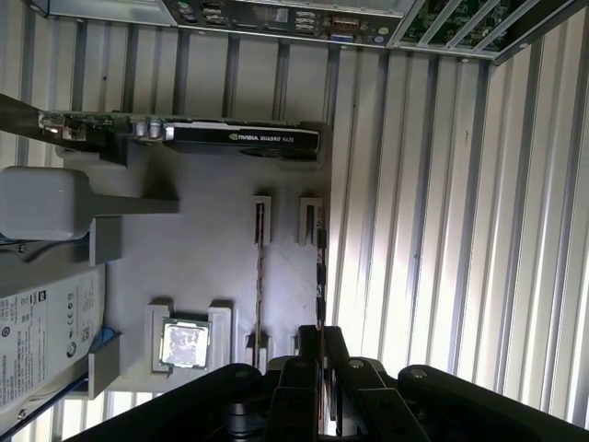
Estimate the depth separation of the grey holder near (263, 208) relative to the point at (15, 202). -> Looks like 0.122 m.
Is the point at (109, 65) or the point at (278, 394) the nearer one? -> The point at (278, 394) is the nearer one.
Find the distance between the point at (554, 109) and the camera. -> I'd estimate 0.285 m.
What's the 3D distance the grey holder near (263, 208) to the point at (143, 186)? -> It's about 0.096 m.
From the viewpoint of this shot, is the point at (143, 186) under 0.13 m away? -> no
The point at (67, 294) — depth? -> 0.231 m from the camera.
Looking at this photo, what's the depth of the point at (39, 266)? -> Roughly 0.206 m from the viewpoint.
